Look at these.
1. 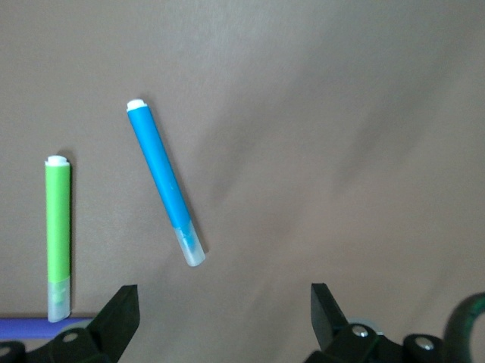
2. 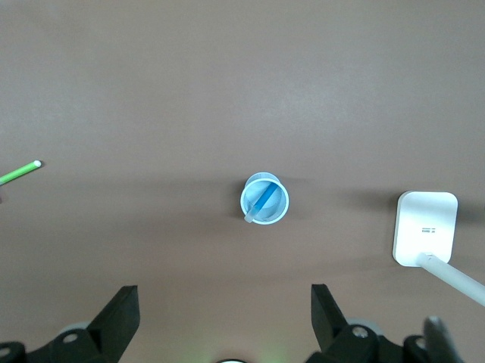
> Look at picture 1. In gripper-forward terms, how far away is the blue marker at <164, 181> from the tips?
5.4 cm
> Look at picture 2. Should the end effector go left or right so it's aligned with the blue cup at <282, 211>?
Right
